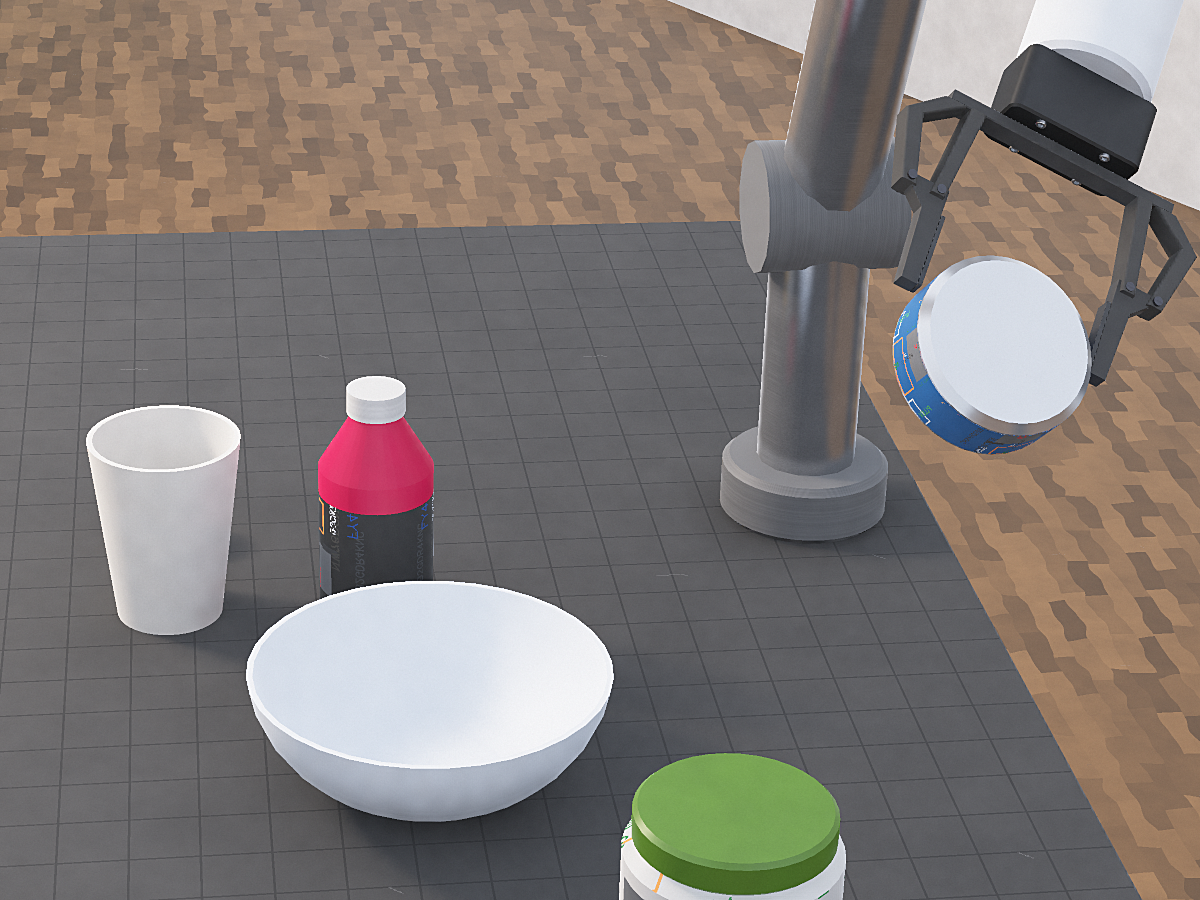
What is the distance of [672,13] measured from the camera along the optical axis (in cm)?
479.1

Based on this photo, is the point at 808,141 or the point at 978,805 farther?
the point at 808,141

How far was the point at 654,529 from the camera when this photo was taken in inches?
62.82

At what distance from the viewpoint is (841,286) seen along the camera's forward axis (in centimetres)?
153.7

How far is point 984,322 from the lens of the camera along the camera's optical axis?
122.6 centimetres

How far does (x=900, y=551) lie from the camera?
1.582 m

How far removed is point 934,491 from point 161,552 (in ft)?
6.045

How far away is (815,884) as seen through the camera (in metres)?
1.086

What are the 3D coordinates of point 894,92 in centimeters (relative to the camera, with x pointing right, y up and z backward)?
(15.4, 18.7, -145.1)

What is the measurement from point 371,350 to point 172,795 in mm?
530

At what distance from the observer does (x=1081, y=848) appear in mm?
1318

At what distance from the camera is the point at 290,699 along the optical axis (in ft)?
4.465

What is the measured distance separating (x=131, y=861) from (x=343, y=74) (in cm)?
325.9

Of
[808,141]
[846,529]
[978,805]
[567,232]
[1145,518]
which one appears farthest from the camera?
[1145,518]

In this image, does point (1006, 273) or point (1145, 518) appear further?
point (1145, 518)

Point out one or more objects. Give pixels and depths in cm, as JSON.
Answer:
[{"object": "bottle", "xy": [375, 494], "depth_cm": 141.2}, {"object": "jar", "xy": [732, 833], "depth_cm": 108.6}]

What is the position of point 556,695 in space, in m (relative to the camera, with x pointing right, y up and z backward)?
(-0.022, -0.122, -1.378)

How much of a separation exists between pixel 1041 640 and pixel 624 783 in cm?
158.8
